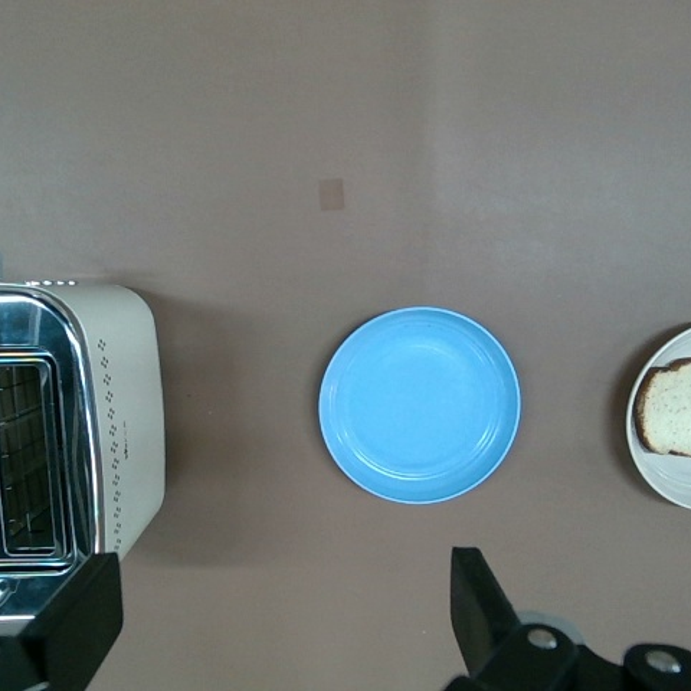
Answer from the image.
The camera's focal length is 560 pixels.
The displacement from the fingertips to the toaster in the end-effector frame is 0.180 m to the left, 0.037 m up and 0.223 m forward.
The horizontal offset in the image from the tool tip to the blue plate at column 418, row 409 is 0.103 m to the right.
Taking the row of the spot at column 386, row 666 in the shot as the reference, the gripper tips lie above it.
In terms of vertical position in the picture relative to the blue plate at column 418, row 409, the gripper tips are further down.
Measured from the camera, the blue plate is 0.564 m away.
